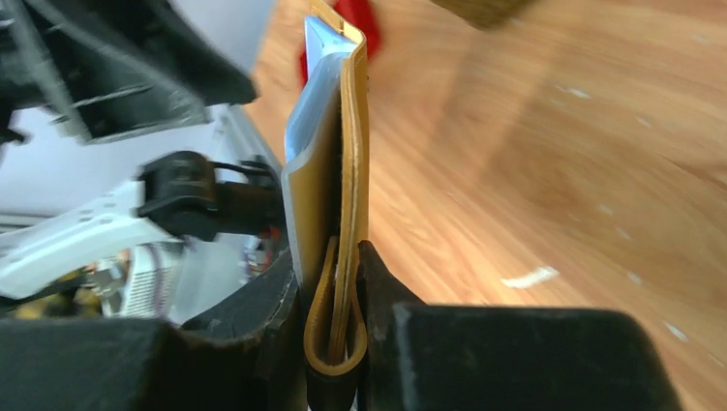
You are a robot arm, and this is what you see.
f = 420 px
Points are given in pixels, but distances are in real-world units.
Length of the straight line joining the point at (147, 283) and the point at (491, 38)? Answer in a sentence.
=> The point at (491, 38) lies at a distance from the point at (147, 283) of about 79.6cm.
Estimate the real-world distance between the point at (297, 376) and the point at (418, 271). Answer in a sentence.
=> The distance from the point at (297, 376) to the point at (418, 271) is 22.6cm.
How far back from the lens is the point at (491, 38)? Answer in a sentence.
=> Along the camera's viewing axis, the point at (491, 38) is 27.9cm out.
is the point at (418, 271) further away than 10cm from cam
=> Yes
Does the point at (123, 136) fall at a range of less than 48cm from the camera?
=> Yes
how far is it the point at (119, 8) to the point at (123, 136)
Answer in a sentence.
=> As the crow flies, the point at (119, 8) to the point at (123, 136) is 7.4cm.
Would you say the point at (147, 283) or the point at (119, 8) is farther from the camera? Answer in a sentence.
=> Looking at the point at (147, 283) and the point at (119, 8), the one further back is the point at (147, 283).
Looking at this photo, what's the depth of the point at (297, 376)? Tell me briefly.
=> The point at (297, 376) appears at a camera distance of 9.3cm.
